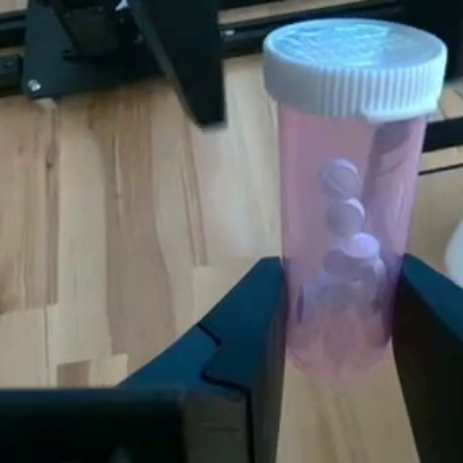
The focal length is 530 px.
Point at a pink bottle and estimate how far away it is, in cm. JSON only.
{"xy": [353, 70], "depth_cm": 7.4}
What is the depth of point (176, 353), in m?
0.066
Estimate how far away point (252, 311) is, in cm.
7.9
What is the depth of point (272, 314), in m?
0.078
